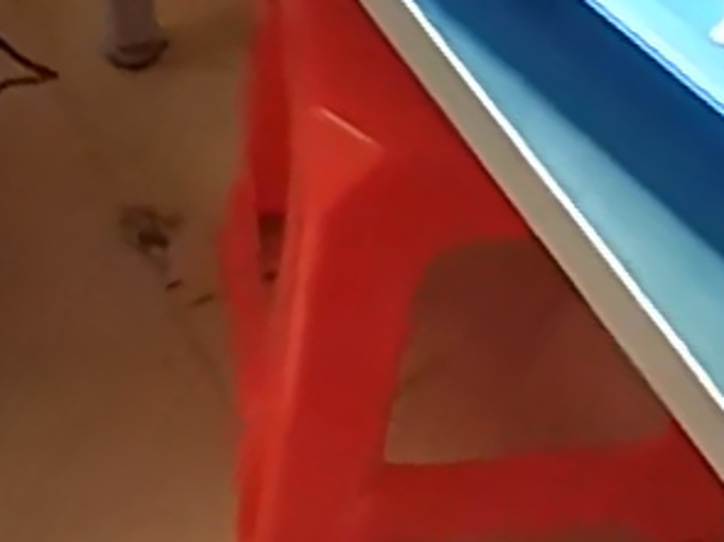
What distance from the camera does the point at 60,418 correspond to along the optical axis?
1137mm

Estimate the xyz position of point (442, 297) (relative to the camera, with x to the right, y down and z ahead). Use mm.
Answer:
(63, 20, 1079)

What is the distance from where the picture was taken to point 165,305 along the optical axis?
1.176 m

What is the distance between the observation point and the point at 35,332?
116.0 centimetres

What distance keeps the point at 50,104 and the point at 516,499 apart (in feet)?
2.001

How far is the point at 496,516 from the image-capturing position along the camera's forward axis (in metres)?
0.950

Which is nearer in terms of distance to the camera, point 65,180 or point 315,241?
point 315,241

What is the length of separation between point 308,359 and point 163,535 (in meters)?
0.363

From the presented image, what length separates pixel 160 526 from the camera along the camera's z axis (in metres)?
1.102

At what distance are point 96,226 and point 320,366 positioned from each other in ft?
1.546

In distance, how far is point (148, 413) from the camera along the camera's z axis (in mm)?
1141

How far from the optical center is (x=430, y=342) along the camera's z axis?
1.084 metres

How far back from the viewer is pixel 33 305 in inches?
45.91

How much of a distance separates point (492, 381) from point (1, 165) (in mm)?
477

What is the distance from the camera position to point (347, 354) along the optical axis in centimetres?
78.5

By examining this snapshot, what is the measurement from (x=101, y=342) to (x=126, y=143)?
0.217m

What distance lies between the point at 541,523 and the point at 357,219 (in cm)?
34.7

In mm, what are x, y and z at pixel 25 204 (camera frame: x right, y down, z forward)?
(-290, -58, 1204)

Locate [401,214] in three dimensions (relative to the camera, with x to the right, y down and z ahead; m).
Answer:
(0.020, -0.029, 0.699)
